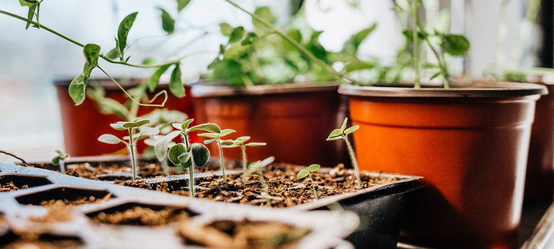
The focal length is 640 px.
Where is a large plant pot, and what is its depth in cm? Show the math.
Pixel: (276, 119)
Edges: (194, 104), (338, 126)
Size in the image = √((338 - 194)² + (126 - 104)²) = 146 px
Actual size ≈ 11.6 cm
Distance = focal length × actual size / size in the image = 640 × 11.6 / 146 = 50.8 cm
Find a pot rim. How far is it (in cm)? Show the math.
Pixel: (448, 93)
Edges: (338, 92), (546, 90)
Size in the image = √((546 - 338)² + (92 - 90)²) = 208 px
Actual size ≈ 12.5 cm
Distance = focal length × actual size / size in the image = 640 × 12.5 / 208 = 38.5 cm
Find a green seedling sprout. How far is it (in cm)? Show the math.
Pixel: (185, 149)
Edges: (178, 165), (198, 124)
Size in the image = √((198 - 178)² + (165 - 124)²) = 46 px
Actual size ≈ 2.3 cm
Distance = focal length × actual size / size in the image = 640 × 2.3 / 46 = 32.0 cm
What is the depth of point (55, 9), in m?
0.565
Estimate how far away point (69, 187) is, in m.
0.319
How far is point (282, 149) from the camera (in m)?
0.507
